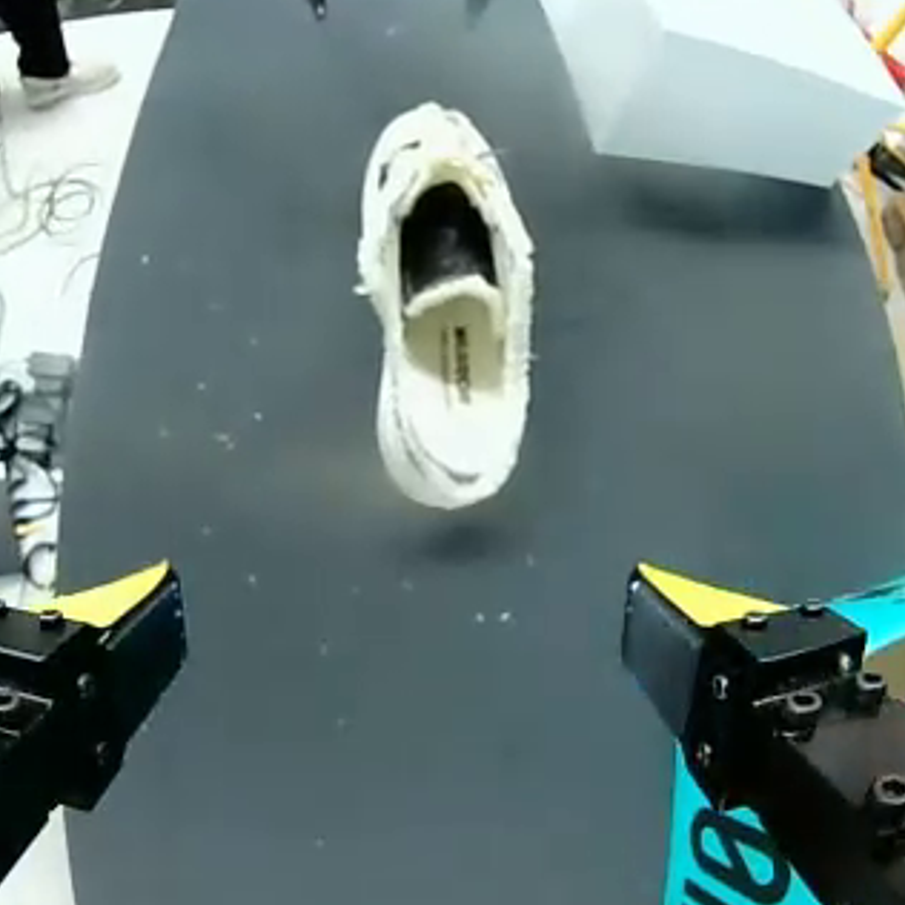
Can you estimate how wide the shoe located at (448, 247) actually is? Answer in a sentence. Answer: That'd be about 0.079 metres.
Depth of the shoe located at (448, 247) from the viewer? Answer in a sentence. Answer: It's 0.329 metres away.
